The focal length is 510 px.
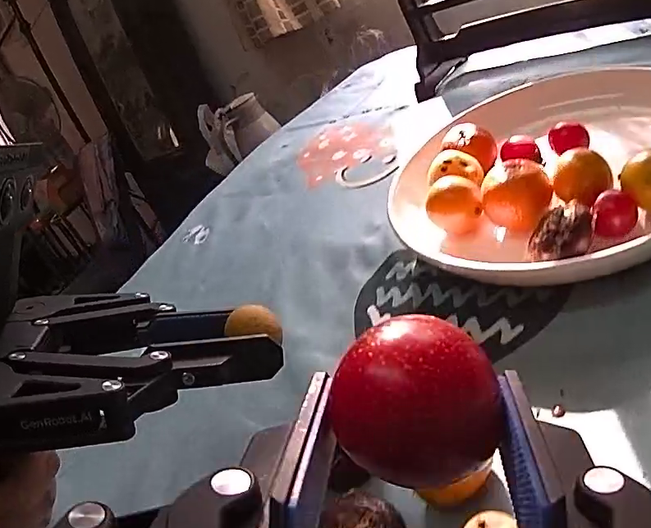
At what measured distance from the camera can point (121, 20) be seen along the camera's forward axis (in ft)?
4.998

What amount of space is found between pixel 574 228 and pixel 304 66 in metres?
1.412

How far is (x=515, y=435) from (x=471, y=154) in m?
0.301

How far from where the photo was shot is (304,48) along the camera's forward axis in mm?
1451

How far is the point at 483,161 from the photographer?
14.12 inches

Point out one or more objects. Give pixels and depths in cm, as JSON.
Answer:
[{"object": "red plum", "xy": [416, 411], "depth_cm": 9.8}]

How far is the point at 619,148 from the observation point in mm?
307

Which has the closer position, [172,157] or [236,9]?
[236,9]

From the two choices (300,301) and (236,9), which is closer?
(300,301)

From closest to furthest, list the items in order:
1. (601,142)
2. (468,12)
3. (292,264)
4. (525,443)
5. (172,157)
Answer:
(525,443)
(601,142)
(292,264)
(468,12)
(172,157)

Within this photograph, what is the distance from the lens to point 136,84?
167.8 centimetres

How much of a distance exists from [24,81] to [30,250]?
1.774 m

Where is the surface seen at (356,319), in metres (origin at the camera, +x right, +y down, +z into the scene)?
(0.020, 0.036, 0.327)

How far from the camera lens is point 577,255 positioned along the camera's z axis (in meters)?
0.228

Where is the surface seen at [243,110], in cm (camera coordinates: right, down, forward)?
(-21.1, -37.3, 119.8)

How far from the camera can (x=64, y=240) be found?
3073mm

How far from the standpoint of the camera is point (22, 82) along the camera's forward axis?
2.029 m

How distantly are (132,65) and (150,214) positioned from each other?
0.706 meters
